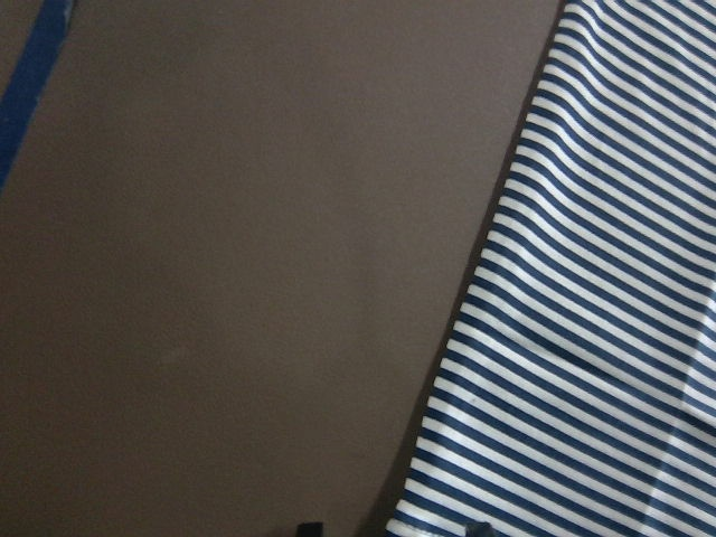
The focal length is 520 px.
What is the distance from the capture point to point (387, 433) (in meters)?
0.179

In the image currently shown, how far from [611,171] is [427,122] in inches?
3.06

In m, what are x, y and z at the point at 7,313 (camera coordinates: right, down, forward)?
(-0.110, 0.013, 0.163)

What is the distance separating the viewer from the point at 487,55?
19.8cm

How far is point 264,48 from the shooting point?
0.184 meters

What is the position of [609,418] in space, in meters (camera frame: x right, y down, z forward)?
(0.095, 0.056, 0.196)

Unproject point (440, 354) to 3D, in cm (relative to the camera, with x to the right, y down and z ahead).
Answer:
(2.9, 2.9, 18.4)

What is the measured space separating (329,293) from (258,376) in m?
0.036

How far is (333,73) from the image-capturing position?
188mm

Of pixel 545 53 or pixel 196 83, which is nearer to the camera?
pixel 196 83

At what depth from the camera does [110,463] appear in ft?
0.537

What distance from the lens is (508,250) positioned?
19.4cm

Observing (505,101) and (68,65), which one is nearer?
(68,65)

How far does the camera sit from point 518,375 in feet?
0.623

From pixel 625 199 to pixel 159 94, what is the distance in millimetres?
179

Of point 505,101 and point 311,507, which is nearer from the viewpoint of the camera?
point 311,507

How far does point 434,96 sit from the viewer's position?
0.193 metres

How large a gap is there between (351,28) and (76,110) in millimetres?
99

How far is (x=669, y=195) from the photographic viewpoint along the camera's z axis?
21.0 centimetres

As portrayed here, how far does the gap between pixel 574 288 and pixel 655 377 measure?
4.8 centimetres

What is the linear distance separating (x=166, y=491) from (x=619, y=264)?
18.3cm
